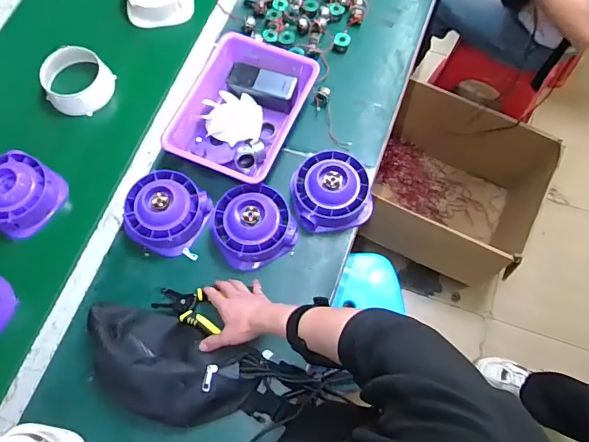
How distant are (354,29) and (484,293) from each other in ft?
2.795

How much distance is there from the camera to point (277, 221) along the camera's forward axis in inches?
29.66

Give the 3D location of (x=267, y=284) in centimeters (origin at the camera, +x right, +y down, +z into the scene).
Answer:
(-4.6, 11.0, 78.3)

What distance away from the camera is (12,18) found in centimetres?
95.9

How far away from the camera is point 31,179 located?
2.568 ft

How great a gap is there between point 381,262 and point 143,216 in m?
0.574

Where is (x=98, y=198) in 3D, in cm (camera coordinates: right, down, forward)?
(-35.9, -4.1, 84.3)

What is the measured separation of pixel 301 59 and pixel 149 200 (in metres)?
0.384

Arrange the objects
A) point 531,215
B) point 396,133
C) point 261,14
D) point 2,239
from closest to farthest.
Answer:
point 2,239 → point 261,14 → point 531,215 → point 396,133

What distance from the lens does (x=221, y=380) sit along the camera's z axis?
0.657m

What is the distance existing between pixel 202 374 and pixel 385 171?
113.4 cm

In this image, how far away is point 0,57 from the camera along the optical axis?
92.7 cm

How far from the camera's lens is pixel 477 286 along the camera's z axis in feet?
4.555

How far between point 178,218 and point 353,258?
495 mm

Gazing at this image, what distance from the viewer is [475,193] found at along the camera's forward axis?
59.52 inches

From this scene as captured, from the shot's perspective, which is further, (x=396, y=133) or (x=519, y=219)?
(x=396, y=133)

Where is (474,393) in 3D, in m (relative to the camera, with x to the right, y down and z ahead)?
(0.117, 0.112, 0.293)

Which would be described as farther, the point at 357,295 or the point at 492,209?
the point at 492,209

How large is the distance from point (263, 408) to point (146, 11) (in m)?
0.794

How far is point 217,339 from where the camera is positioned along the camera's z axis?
2.165 feet

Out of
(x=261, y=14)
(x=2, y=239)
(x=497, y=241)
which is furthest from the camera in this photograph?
(x=497, y=241)

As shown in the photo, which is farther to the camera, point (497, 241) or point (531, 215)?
point (497, 241)

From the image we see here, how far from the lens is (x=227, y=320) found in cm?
64.9
